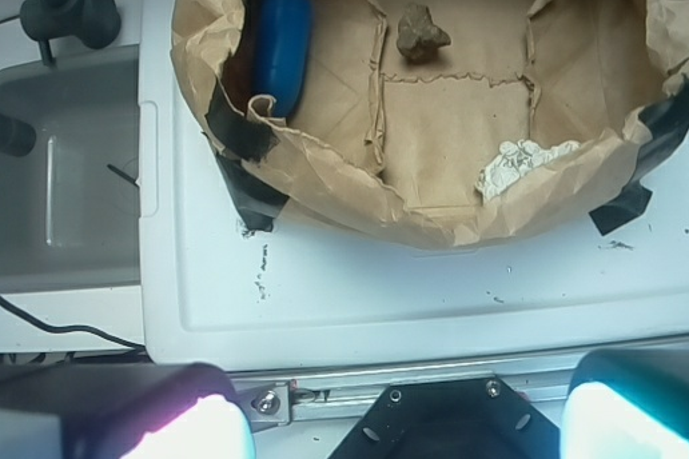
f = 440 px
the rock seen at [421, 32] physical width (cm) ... 2.9
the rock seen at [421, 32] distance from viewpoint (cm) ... 29.0
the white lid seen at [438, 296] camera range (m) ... 0.297
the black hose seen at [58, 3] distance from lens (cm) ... 29.8
